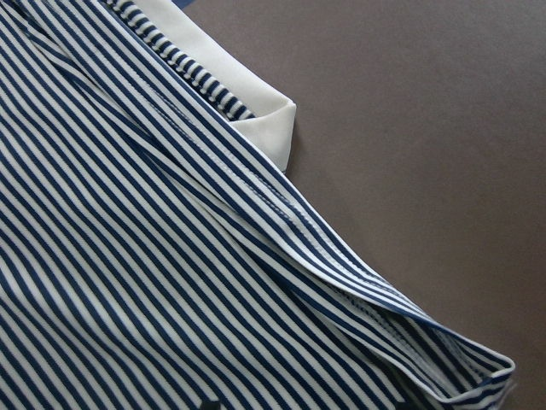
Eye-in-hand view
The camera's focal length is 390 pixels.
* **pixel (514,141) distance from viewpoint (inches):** 8.2
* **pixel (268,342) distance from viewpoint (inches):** 7.1
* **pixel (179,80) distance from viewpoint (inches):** 8.3
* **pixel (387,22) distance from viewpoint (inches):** 9.2
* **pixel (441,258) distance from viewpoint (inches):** 7.7
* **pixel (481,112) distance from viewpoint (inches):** 8.4
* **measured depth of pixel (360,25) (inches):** 9.2
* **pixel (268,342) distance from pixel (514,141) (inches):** 6.5
